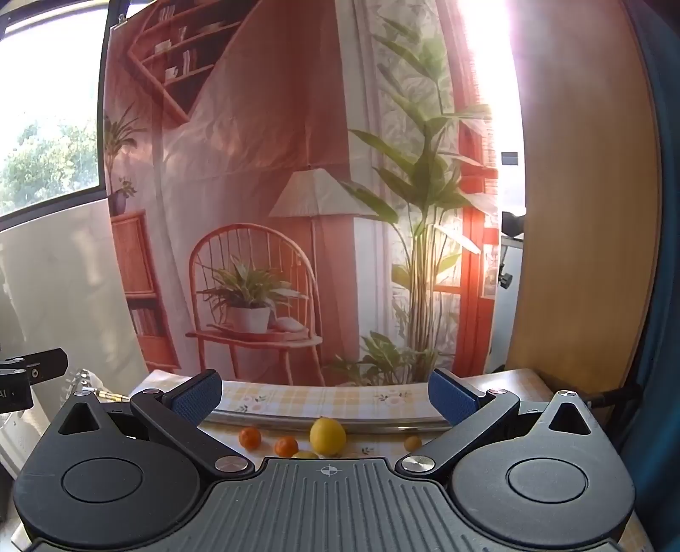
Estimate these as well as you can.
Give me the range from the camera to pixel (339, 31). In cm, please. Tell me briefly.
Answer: The camera sees pixel (339, 31) at a depth of 60.2 cm.
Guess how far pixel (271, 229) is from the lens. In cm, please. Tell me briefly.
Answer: The range from the camera to pixel (271, 229) is 82.6 cm.
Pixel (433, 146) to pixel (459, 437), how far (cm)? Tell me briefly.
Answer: The straight-line distance between pixel (433, 146) and pixel (459, 437) is 76.6 cm.
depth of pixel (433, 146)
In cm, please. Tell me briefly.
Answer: The camera sees pixel (433, 146) at a depth of 67.9 cm.
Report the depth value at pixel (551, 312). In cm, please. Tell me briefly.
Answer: From the lens, pixel (551, 312) is about 55.4 cm away.
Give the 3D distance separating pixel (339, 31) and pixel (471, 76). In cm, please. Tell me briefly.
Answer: The distance separating pixel (339, 31) and pixel (471, 76) is roughly 35.1 cm.
